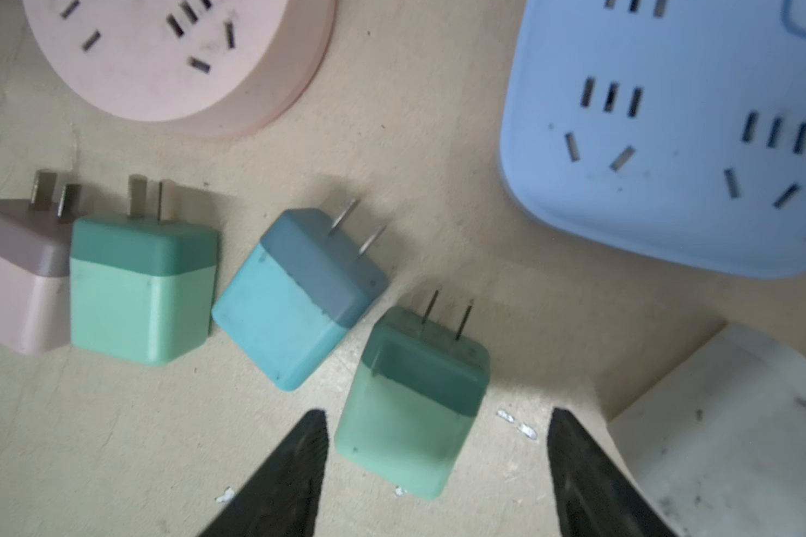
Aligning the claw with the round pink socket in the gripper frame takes eight centimetres left and nine centimetres up.
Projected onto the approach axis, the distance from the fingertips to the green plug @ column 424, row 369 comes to two centimetres.
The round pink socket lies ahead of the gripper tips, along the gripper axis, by seven centimetres.
